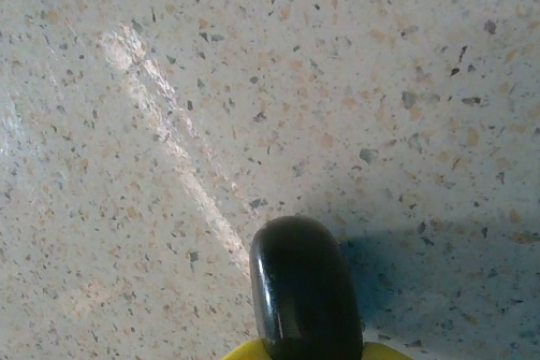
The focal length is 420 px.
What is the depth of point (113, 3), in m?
0.12
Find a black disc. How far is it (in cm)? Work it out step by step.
Pixel: (304, 298)
Edges: (258, 332), (357, 309)
Apparent size = √((357 - 258)² + (332 - 309)²) = 102 px
True size ≈ 2.1 cm
Distance = focal length · true size / apparent size = 420 · 2.1 / 102 = 8.6 cm
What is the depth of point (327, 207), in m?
0.12
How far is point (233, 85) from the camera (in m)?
0.12
